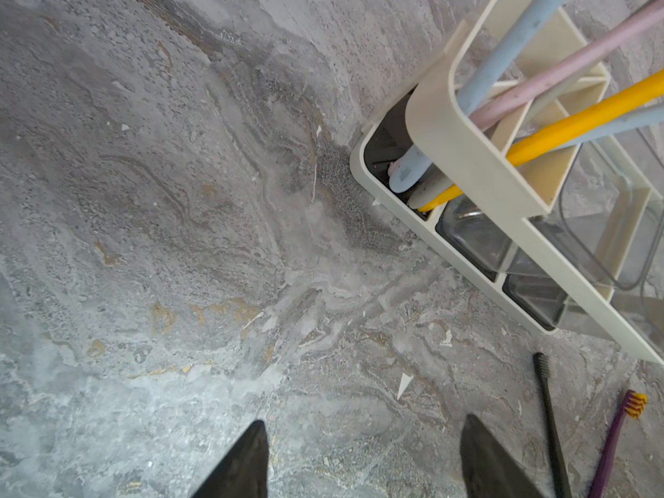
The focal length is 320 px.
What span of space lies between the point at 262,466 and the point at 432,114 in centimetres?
13.0

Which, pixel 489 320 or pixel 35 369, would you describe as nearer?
pixel 35 369

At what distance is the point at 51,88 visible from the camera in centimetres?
18.1

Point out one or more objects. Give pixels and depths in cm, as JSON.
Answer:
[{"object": "marble tabletop", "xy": [113, 204], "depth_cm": 18.8}, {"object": "black toothbrush", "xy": [550, 431], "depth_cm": 27.4}, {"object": "purple toothbrush", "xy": [608, 456], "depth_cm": 29.5}]

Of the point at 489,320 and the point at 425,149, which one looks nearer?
the point at 425,149

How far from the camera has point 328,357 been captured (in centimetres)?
22.1

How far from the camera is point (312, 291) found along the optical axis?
0.218 m

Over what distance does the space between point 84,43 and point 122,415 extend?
0.190 metres

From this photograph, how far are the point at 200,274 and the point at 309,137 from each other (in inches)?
4.20

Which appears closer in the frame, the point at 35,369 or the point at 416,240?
the point at 35,369

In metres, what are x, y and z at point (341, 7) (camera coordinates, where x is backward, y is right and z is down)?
(-0.225, 0.008, -0.158)

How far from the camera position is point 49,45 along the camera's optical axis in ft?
0.594

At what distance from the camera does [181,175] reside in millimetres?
197

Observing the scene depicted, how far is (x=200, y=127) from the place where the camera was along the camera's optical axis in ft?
0.657

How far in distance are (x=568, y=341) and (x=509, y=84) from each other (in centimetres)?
26.3

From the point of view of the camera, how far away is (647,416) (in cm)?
32.2

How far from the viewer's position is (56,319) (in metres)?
0.181

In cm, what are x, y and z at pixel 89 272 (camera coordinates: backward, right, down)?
(-18.5, -12.8, 1.1)
